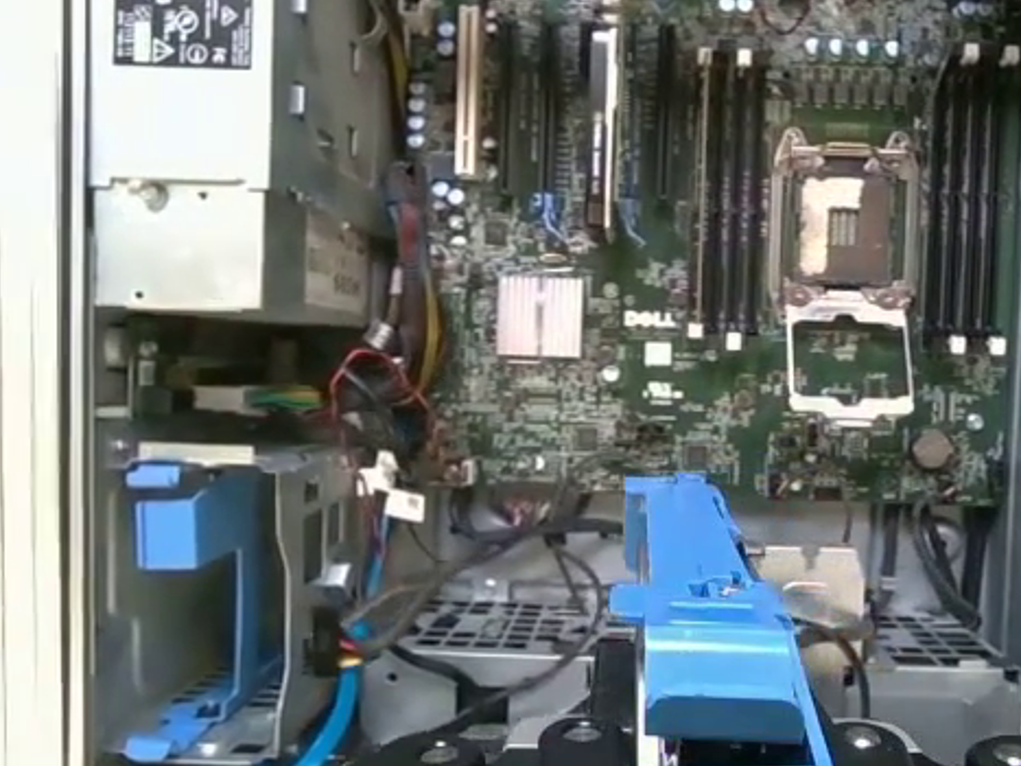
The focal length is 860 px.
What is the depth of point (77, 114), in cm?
30.4
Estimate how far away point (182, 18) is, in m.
0.30
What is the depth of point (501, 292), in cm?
44.6
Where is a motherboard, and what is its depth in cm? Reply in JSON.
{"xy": [720, 167], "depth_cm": 44.7}
